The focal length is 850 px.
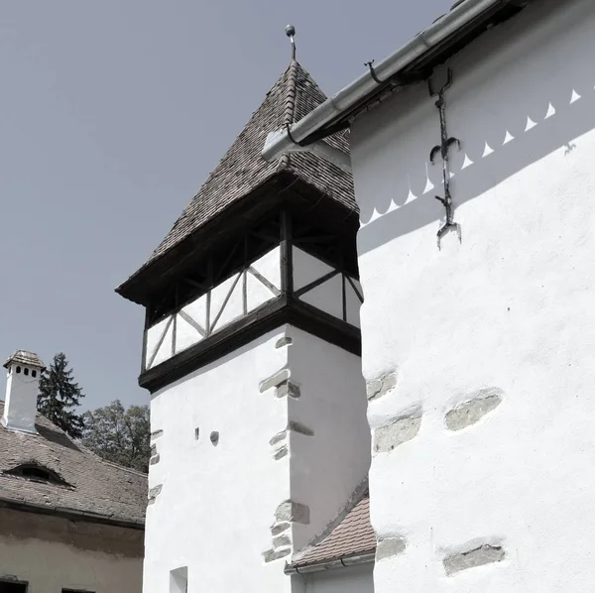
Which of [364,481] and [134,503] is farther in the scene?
[134,503]

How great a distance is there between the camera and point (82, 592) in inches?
483

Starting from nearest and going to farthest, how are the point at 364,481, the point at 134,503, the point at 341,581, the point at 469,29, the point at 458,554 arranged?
1. the point at 458,554
2. the point at 469,29
3. the point at 341,581
4. the point at 364,481
5. the point at 134,503

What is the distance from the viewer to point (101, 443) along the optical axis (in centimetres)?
3481

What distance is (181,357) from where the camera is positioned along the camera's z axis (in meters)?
10.6

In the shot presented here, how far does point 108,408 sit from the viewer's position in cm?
3600

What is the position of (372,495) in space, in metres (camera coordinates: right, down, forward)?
(0.40, 1.07, 4.57)

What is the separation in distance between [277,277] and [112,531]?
5.54 meters

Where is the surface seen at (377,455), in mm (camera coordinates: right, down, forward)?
(435, 867, 4609)

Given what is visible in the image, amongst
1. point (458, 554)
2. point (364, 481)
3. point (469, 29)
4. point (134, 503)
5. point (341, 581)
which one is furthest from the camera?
point (134, 503)

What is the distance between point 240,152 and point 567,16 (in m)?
8.60

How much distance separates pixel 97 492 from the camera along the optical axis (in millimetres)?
13398

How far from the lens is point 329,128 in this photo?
5.52 meters

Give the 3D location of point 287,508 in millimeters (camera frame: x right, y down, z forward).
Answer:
(-105, 2145, 8578)

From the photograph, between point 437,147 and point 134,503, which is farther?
point 134,503

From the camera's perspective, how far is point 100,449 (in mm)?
34094

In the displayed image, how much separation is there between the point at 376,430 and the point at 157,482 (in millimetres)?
6384

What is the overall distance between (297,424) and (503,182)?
5.09 m

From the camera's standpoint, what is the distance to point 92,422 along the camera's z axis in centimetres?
3575

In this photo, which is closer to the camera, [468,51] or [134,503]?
[468,51]

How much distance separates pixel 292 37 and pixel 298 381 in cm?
669

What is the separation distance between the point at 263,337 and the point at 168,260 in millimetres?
2380

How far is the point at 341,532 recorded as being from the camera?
28.3ft
